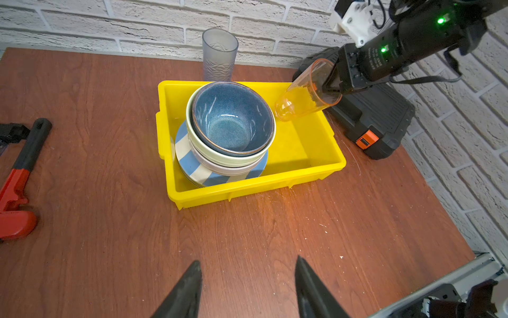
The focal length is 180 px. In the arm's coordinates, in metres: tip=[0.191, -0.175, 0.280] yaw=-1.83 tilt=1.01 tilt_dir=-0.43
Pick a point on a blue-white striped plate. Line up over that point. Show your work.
Blue-white striped plate: at (200, 175)
Going straight down, the gripper lands at: (209, 272)
Error right in the image ≈ -0.035 m
Error up in the image ≈ 0.153 m
Image right, in the arm's axes = (cos(yaw), sin(yaw)) = (cos(-1.83), sin(-1.83)) = (-0.256, -0.967)
Image up, in the arm's axes = (-sin(yaw), cos(yaw)) = (0.967, -0.256)
Move = error right · image right + error up · image up = -0.035 · (-0.256, -0.967) + 0.153 · (0.967, -0.256) = (0.157, -0.005) m
Goal = tip + move = (0.191, -0.175) + (0.157, -0.005) = (0.348, -0.180) m
Length of the move = √(0.157² + (-0.005)²) = 0.157 m
Lined up before moving (within 0.02 m)? 0.157 ≥ 0.02, so no
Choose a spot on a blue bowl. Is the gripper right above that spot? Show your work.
Blue bowl: at (233, 120)
Going straight down, the gripper lands at: (209, 272)
Error right in the image ≈ 0.017 m
Error up in the image ≈ 0.251 m
Image right, in the arm's axes = (cos(yaw), sin(yaw)) = (cos(-1.83), sin(-1.83)) = (-0.256, -0.967)
Image up, in the arm's axes = (-sin(yaw), cos(yaw)) = (0.967, -0.256)
Move = error right · image right + error up · image up = 0.017 · (-0.256, -0.967) + 0.251 · (0.967, -0.256) = (0.238, -0.081) m
Goal = tip + move = (0.191, -0.175) + (0.238, -0.081) = (0.429, -0.256) m
Length of the move = √(0.238² + (-0.081)²) = 0.251 m
Lined up (within 0.02 m)? 0.251 ≥ 0.02, so no
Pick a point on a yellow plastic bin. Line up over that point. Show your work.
Yellow plastic bin: at (305, 156)
Going straight down, the gripper lands at: (209, 272)
Error right in the image ≈ 0.240 m
Error up in the image ≈ 0.261 m
Image right, in the arm's axes = (cos(yaw), sin(yaw)) = (cos(-1.83), sin(-1.83)) = (-0.256, -0.967)
Image up, in the arm's axes = (-sin(yaw), cos(yaw)) = (0.967, -0.256)
Move = error right · image right + error up · image up = 0.240 · (-0.256, -0.967) + 0.261 · (0.967, -0.256) = (0.191, -0.299) m
Goal = tip + move = (0.191, -0.175) + (0.191, -0.299) = (0.382, -0.474) m
Length of the move = √(0.191² + (-0.299)²) = 0.355 m
Lined up before moving (within 0.02 m)? 0.355 ≥ 0.02, so no
